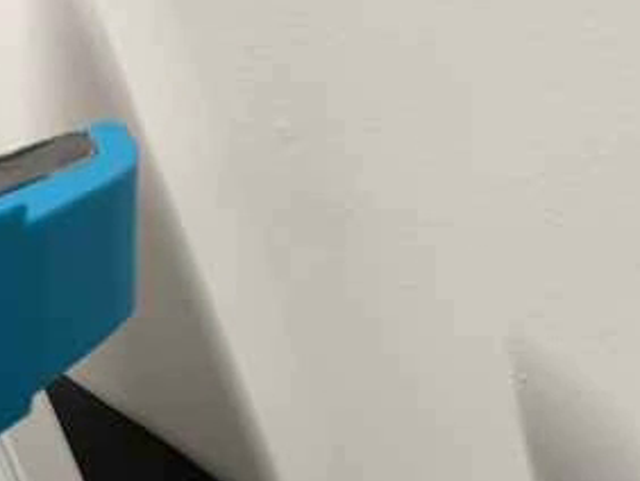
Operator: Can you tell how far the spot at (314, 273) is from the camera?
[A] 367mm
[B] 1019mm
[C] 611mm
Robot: [A] 367mm
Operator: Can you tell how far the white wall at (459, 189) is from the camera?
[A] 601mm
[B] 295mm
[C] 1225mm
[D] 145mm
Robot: [B] 295mm
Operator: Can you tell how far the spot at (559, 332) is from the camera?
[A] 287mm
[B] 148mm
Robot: [A] 287mm
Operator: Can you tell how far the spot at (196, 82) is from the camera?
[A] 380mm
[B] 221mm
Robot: [A] 380mm
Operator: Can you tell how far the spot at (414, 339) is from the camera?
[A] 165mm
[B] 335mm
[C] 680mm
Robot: [B] 335mm
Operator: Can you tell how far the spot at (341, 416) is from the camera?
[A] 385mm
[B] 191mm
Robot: [A] 385mm
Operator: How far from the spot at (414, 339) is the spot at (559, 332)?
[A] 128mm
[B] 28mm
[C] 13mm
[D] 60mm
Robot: [D] 60mm
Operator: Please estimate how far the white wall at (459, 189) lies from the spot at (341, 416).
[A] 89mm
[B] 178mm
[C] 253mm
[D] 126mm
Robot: [D] 126mm
